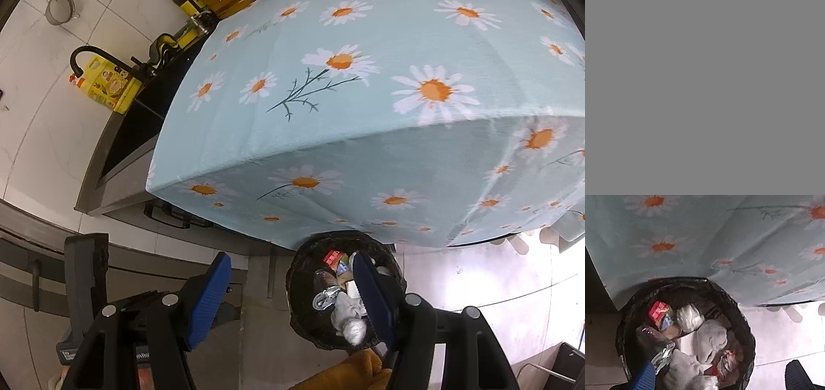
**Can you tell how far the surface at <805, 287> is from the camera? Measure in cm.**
Seen from the camera, the surface at <805, 287> lies at a depth of 43.6 cm.

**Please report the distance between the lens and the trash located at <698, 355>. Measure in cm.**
In this image, the depth of the trash located at <698, 355> is roughly 44.4 cm.

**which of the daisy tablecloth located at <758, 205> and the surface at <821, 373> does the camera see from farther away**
In this photo, of the daisy tablecloth located at <758, 205> and the surface at <821, 373>, the more distant one is the surface at <821, 373>.

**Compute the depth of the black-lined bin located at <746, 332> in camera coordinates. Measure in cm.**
Relative to the camera, the black-lined bin located at <746, 332> sits at a depth of 43.0 cm.

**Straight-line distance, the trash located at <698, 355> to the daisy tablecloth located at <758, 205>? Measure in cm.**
The Euclidean distance from the trash located at <698, 355> to the daisy tablecloth located at <758, 205> measures 34.6 cm.

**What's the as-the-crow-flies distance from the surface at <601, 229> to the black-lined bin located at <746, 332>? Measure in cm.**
Taking depth into account, the surface at <601, 229> and the black-lined bin located at <746, 332> are 33.6 cm apart.

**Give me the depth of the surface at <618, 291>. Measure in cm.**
The surface at <618, 291> has a depth from the camera of 35.9 cm.

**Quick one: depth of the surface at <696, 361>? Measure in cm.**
From the viewpoint of this photo, the surface at <696, 361> is 43.3 cm away.

